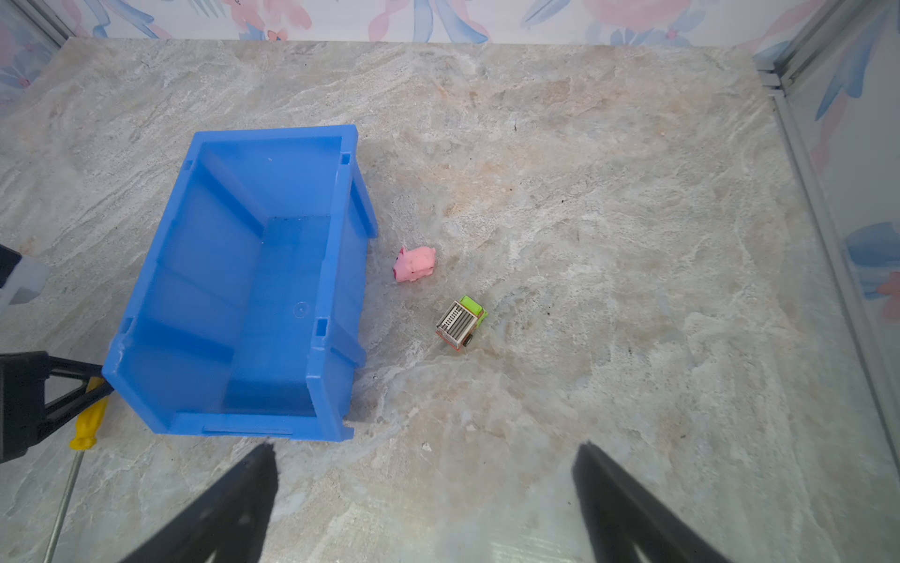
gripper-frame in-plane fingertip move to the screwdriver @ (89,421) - Left: 12.3 inches, down: 6.1 inches.
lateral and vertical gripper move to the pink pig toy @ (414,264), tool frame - Left: 0.4 inches, down: 1.7 inches.
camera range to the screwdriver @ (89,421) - 11.5 inches.
